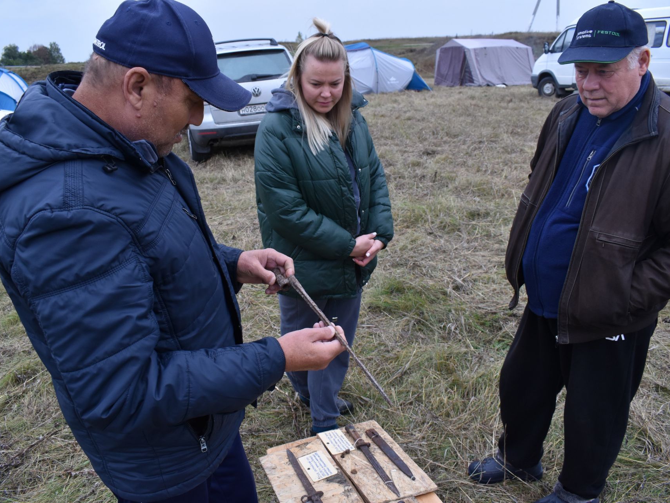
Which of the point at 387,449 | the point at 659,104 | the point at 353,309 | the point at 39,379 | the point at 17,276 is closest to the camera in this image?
the point at 17,276

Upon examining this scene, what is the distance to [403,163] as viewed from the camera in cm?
727

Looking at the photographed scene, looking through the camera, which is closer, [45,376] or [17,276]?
[17,276]

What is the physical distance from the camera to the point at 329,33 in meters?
2.27

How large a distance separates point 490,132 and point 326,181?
296 inches

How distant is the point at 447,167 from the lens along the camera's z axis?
22.9 ft

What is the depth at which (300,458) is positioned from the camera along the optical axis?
2.07m

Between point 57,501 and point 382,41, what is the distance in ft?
180

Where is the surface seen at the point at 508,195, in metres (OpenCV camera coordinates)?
(1.98, -0.65, 5.76)

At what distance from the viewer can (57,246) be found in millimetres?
967

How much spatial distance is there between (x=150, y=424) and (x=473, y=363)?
8.11ft

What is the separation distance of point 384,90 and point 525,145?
11.2 metres

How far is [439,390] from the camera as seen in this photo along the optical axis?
2947 millimetres

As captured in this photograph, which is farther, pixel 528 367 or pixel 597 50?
pixel 528 367

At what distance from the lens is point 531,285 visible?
80.4 inches

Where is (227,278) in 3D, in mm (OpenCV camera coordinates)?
(-312, 79, 1445)

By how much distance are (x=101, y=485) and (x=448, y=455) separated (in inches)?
67.8

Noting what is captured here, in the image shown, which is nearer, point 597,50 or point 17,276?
point 17,276

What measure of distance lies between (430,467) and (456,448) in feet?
0.59

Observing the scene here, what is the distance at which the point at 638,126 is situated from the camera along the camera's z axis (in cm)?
167

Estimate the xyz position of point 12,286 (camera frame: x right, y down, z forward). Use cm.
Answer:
(-73, 8, 111)

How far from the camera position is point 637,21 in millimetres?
1731

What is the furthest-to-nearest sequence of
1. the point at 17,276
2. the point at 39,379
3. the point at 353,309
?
the point at 39,379 > the point at 353,309 > the point at 17,276
